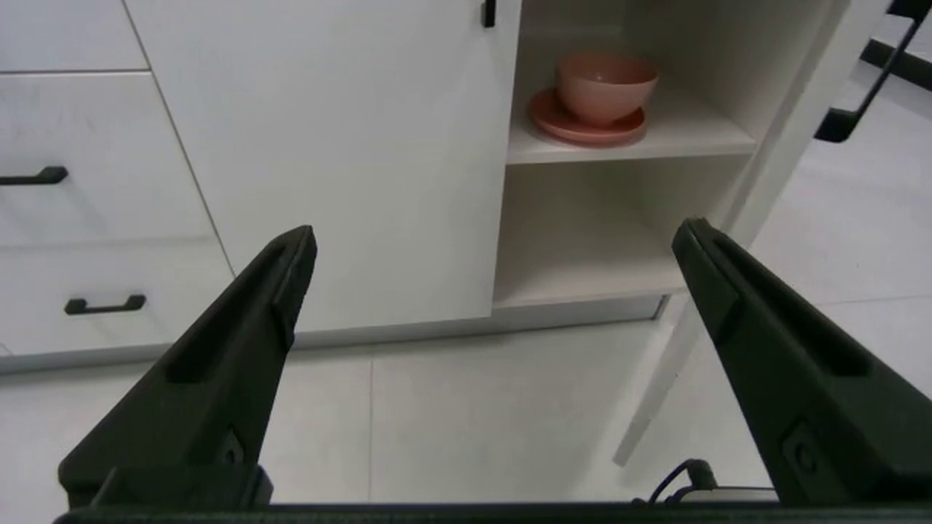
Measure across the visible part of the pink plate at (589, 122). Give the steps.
Physical size ≈ 17.4 cm
Edge pixels: (527, 108), (644, 135)
Size in pixels = √((644 − 527)² + (135 − 108)²) = 120 px
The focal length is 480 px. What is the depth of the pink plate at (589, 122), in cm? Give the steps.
Distance from the camera = focal length × physical size ÷ size in pixels = 480 × 17.4 ÷ 120 = 69.6 cm
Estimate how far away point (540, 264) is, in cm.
89.3
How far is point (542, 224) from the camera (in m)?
0.96
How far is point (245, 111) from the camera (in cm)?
53.8
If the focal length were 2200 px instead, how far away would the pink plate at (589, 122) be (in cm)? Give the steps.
Distance from the camera = focal length × physical size ÷ size in pixels = 2200 × 17.4 ÷ 120 = 319.0 cm
